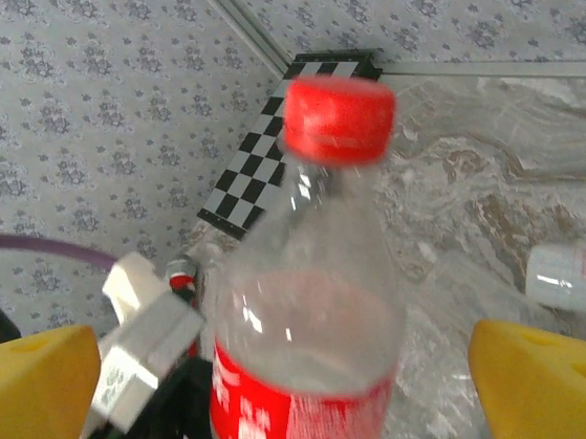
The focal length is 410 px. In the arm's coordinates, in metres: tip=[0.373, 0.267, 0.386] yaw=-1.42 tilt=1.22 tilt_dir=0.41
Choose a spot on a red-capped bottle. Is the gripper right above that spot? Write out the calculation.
Red-capped bottle: at (310, 319)
Spot straight below the gripper: (370, 383)
Gap right in the picture ~ -0.008 m
Gap up in the picture ~ 0.015 m
Picture right, in the arm's axes = (cos(yaw), sin(yaw)) = (cos(-1.42), sin(-1.42)) = (0.150, -0.989)
Picture up, in the arm's axes = (-sin(yaw), cos(yaw)) = (0.989, 0.150)
Move = gap right * picture right + gap up * picture up = -0.008 * (0.150, -0.989) + 0.015 * (0.989, 0.150) = (0.014, 0.010) m
Target = tip + move = (0.373, 0.267) + (0.014, 0.010) = (0.387, 0.277) m
Length of the move = sqrt(0.014**2 + 0.010**2) = 0.017 m
Lined up (within 0.02 m)? 0.017 < 0.02, so yes
